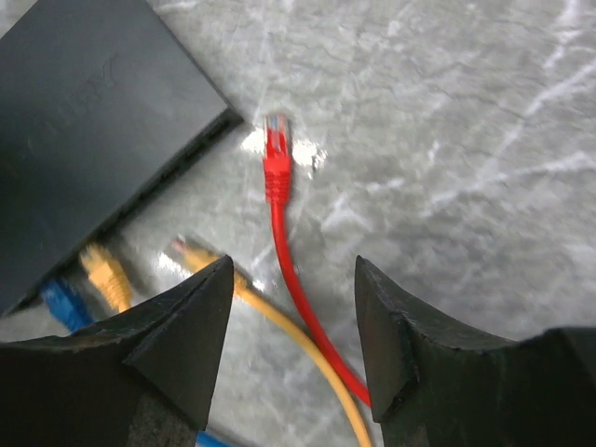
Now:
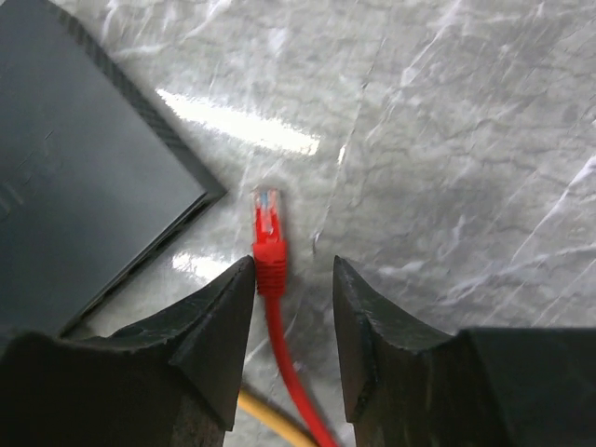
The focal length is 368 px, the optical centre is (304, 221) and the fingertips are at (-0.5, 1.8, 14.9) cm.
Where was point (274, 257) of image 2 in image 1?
[280, 169]
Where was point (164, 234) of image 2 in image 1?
[190, 144]
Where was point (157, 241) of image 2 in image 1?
[185, 151]
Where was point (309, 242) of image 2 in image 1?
[310, 162]
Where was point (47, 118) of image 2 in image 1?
[104, 48]
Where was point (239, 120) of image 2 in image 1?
[256, 62]
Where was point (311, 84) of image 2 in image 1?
[315, 33]
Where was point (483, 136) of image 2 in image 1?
[453, 76]
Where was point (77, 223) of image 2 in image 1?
[122, 132]
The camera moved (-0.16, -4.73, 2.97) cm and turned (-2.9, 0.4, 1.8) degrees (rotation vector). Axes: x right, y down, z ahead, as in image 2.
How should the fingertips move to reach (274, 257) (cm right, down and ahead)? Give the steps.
Same point in image 1: (280, 169)
Lens distortion: small
With the camera's turn undone = (280, 169) rotated by (2.9, -0.4, -1.8) degrees = (275, 151)
Shift in y = 151 − 257 = -106 px
Pixels from centre = 151 − 221 = -70 px
Depth = (focal length × move down − pixels from centre × move ahead) / shift = (368 × (-4.73) − (-70) × 2.97) / (-106) = (-1740.64 − (-207.9)) / (-106) = -1532.74 / (-106) = 14.5 cm
Right of the camera = (x − centre x) × depth / focal length = (274 − 304) × 14.5 / 368 = -1.2 cm
Down from the camera = (y − centre y) × depth / focal length = (257 − 221) × 14.5 / 368 = 1.4 cm
Offset = (right, down, depth) − fingertips = (-1.2, 1.4, 14.5) − (-0.5, 1.8, 14.9) = (-0.7, -0.4, -0.4) cm
Between the fingers? yes
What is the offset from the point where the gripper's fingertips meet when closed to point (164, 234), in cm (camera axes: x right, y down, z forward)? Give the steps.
Same point in image 1: (190, 144)
Lens distortion: small
With the camera's turn undone = (190, 144) rotated by (2.9, -0.4, -1.8) degrees = (183, 128)
Shift in y = 128 − 234 = -106 px
Pixels from centre = 128 − 221 = -93 px
Depth = (focal length × move down − pixels from centre × move ahead) / shift = (368 × (-4.73) − (-93) × 2.97) / (-106) = (-1740.64 − (-276.21)) / (-106) = -1464.43 / (-106) = 13.8 cm
Right of the camera = (x − centre x) × depth / focal length = (164 − 304) × 13.8 / 368 = -5.2 cm
Down from the camera = (y − centre y) × depth / focal length = (234 − 221) × 13.8 / 368 = 0.5 cm
Offset = (right, down, depth) − fingertips = (-5.2, 0.5, 13.8) − (-0.5, 1.8, 14.9) = (-4.7, -1.3, -1.1) cm
Between the fingers? maybe
